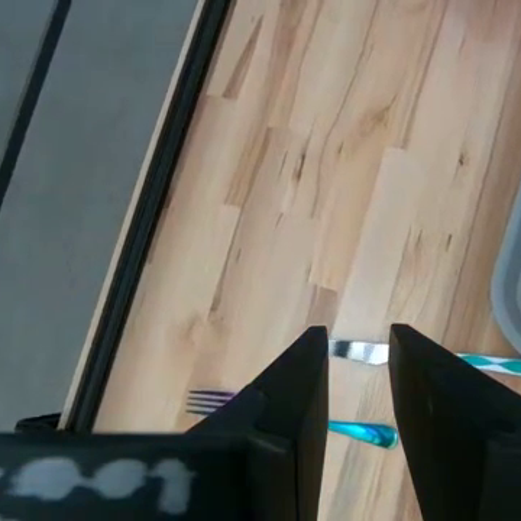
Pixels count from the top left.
In image space, the end effector points at the teal-handled fork at pixel x=359, y=431 after moving down.
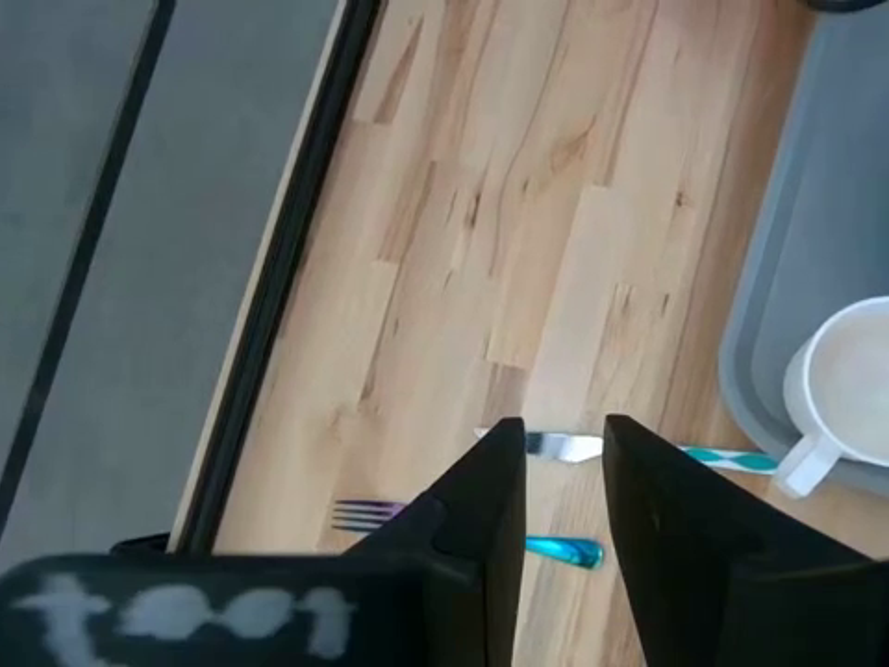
In image space, the end effector points at the teal-handled utensil at pixel x=734, y=458 after moving down.
